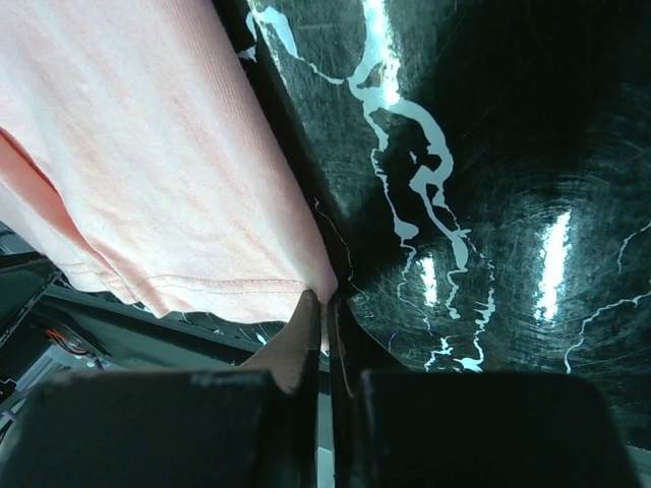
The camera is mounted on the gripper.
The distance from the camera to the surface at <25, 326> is 421 millimeters.
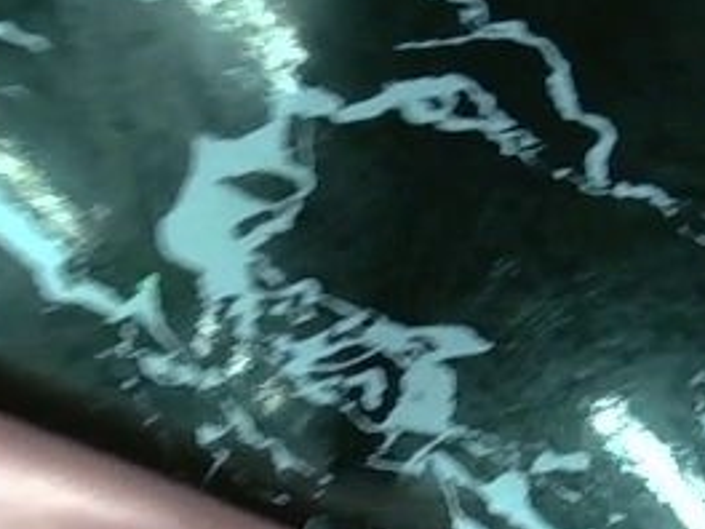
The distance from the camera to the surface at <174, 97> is 115 millimeters.
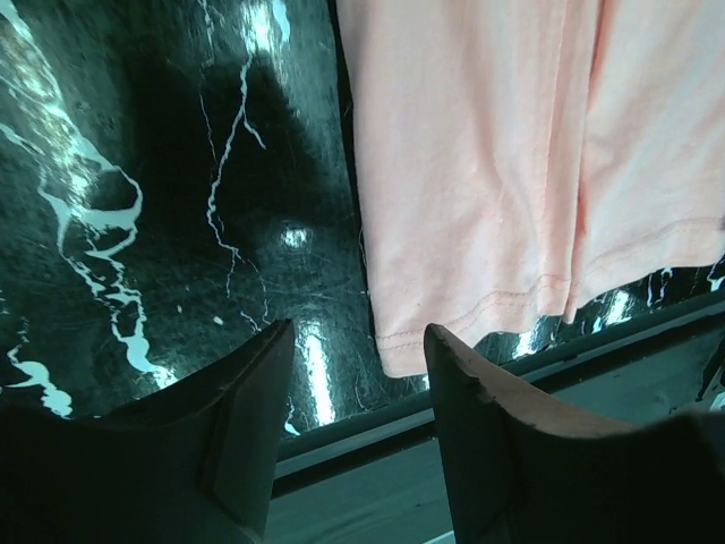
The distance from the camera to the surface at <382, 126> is 147 millimeters.
